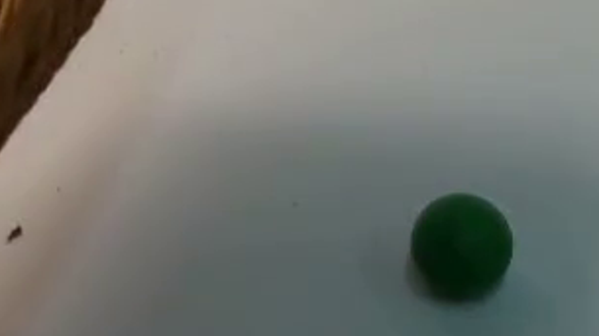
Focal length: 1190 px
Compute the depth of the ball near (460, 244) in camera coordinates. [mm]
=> 486 mm
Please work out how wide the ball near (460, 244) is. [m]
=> 0.043 m
